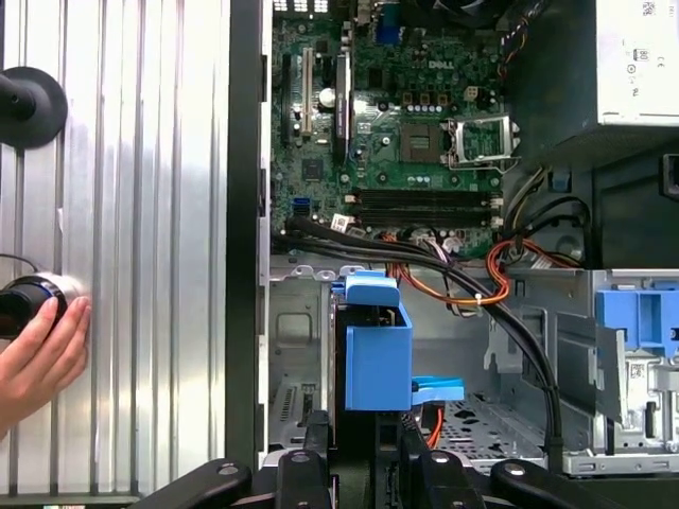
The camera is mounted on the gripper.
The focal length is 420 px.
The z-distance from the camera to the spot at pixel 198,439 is 16.9 in.
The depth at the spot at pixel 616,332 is 10.1 in.
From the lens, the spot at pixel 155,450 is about 16.9 in away.
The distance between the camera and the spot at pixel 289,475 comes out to 3.9 in.
